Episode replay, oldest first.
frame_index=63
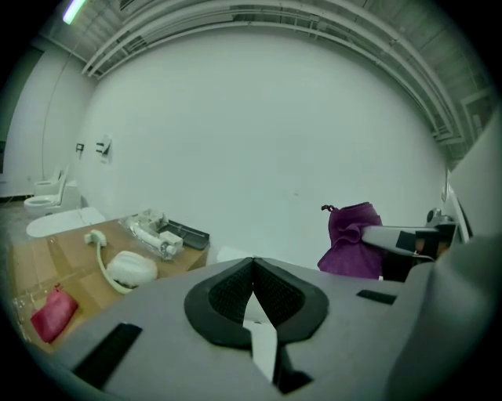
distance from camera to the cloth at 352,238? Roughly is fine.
14 centimetres, roughly.

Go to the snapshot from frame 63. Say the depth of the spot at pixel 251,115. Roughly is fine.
Its depth is about 61 centimetres.

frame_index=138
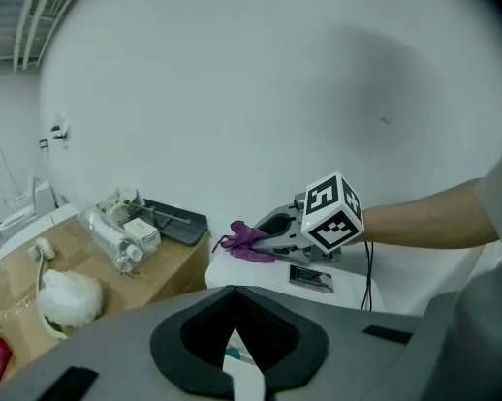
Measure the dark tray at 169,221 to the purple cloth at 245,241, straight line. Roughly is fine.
Roughly 33 centimetres.

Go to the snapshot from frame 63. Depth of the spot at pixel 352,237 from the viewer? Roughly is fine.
About 14 centimetres.

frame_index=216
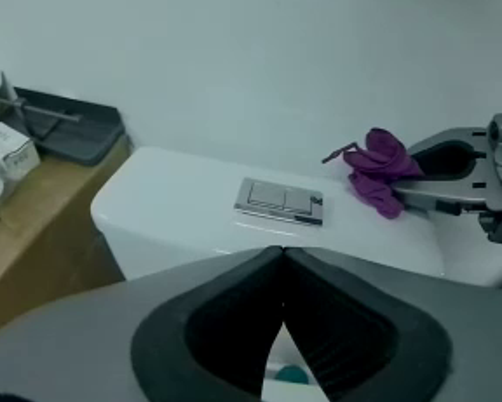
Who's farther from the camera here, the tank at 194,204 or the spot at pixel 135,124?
The spot at pixel 135,124, by depth.

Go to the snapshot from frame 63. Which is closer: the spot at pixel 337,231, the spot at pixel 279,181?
The spot at pixel 337,231 is the nearer one.

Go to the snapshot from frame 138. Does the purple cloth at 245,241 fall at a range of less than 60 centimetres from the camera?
Yes.

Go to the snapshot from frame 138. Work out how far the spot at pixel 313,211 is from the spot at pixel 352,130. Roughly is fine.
Just about 24 centimetres.

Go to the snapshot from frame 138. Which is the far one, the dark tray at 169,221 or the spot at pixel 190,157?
The dark tray at 169,221, by depth.

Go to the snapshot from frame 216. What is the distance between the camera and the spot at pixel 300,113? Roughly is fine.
Around 36 centimetres.

